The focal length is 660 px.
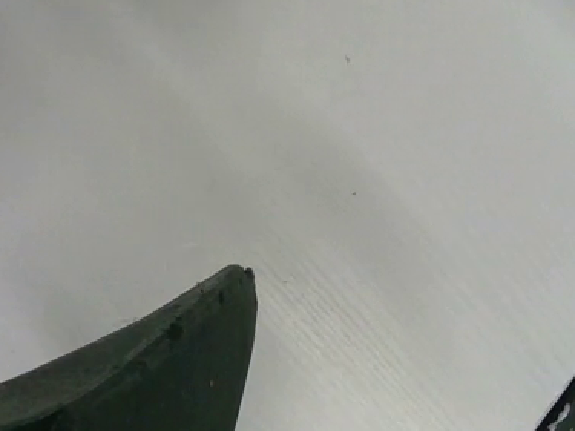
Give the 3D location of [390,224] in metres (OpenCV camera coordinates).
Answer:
(0.043, 0.004, 0.271)

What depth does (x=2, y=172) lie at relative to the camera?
0.787 feet

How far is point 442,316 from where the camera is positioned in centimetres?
26.9

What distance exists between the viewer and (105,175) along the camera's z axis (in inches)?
9.75

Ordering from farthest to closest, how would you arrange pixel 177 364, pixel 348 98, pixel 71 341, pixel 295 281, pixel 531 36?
pixel 531 36
pixel 348 98
pixel 295 281
pixel 71 341
pixel 177 364

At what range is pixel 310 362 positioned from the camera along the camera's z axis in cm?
25.2

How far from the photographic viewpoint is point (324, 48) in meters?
0.280

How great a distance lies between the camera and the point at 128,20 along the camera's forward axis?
26.1cm

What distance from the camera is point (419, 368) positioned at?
0.262 meters

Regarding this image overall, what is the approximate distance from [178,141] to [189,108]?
0.55 inches

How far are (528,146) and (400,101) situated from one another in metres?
0.067

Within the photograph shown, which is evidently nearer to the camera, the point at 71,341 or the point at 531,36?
the point at 71,341

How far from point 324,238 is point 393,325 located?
4.4 centimetres

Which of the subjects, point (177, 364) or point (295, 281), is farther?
point (295, 281)

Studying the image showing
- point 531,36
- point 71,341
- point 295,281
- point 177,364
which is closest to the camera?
point 177,364

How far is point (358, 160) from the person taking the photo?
273 millimetres

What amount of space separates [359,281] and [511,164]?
0.093 meters

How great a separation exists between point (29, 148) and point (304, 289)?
0.346ft

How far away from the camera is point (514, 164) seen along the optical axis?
0.293 meters

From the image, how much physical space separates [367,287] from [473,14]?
143mm

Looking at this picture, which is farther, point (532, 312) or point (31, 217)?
point (532, 312)

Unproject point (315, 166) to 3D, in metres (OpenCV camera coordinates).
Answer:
(0.012, -0.020, 0.268)

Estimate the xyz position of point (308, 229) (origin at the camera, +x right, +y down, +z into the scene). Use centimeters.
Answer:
(0.9, 0.5, 26.2)
